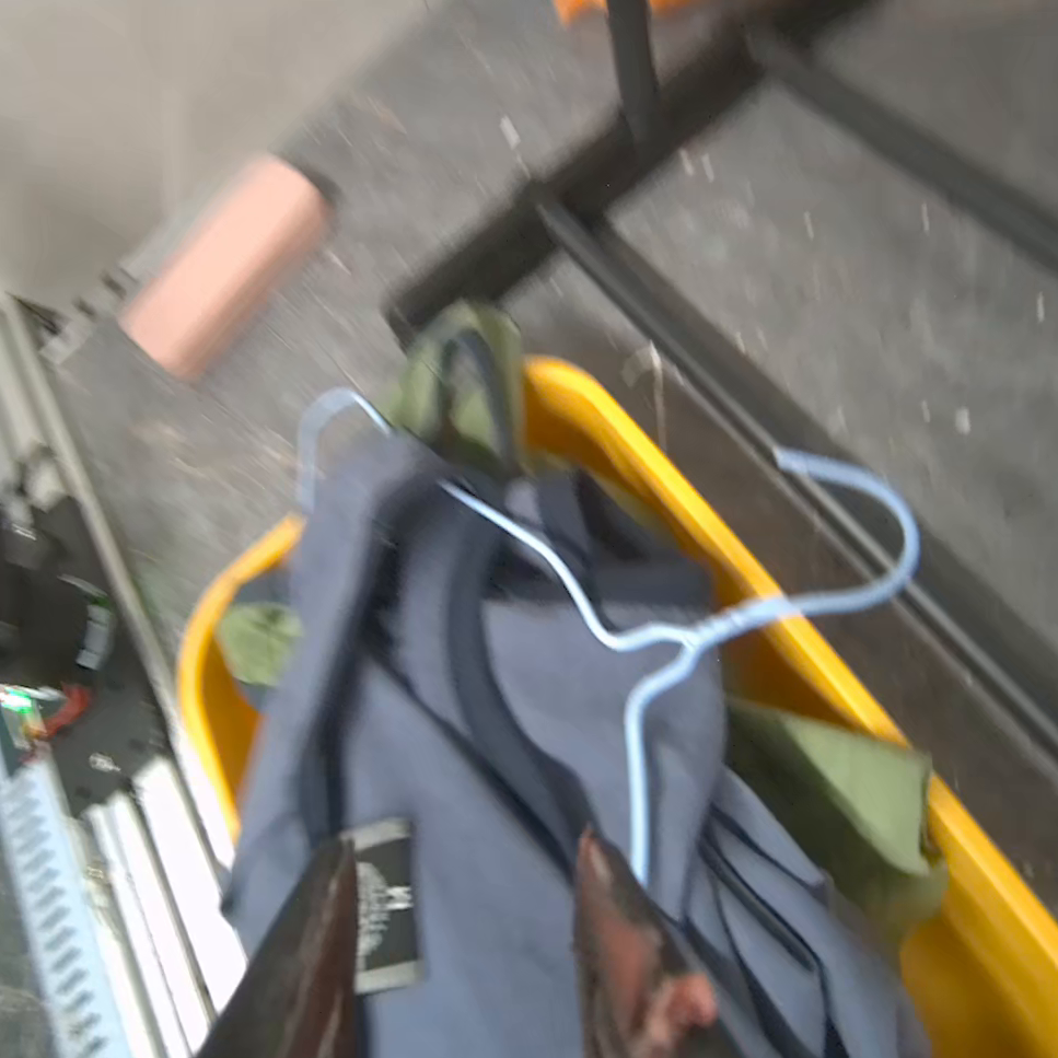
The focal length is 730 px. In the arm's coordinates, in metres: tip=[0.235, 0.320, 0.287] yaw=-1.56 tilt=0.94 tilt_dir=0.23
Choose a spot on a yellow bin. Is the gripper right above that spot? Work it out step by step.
Yellow bin: at (984, 934)
Where the gripper would land: (647, 843)
Offset right in the picture ≈ 0.119 m
Offset up in the picture ≈ -0.024 m
Picture right, in the arm's axes = (cos(yaw), sin(yaw)) = (cos(-1.56), sin(-1.56)) = (0.011, -1.000)
Picture up, in the arm's axes = (-sin(yaw), cos(yaw)) = (1.000, 0.011)
Move = offset right · picture right + offset up · picture up = 0.119 · (0.011, -1.000) + (-0.024) · (1.000, 0.011) = (-0.023, -0.119) m
Goal = tip + move = (0.235, 0.320) + (-0.023, -0.119) = (0.212, 0.201) m
Distance to move = √((-0.023)² + (-0.119)²) = 0.121 m
Lined up (within 0.02 m)? 0.121 ≥ 0.02, so no
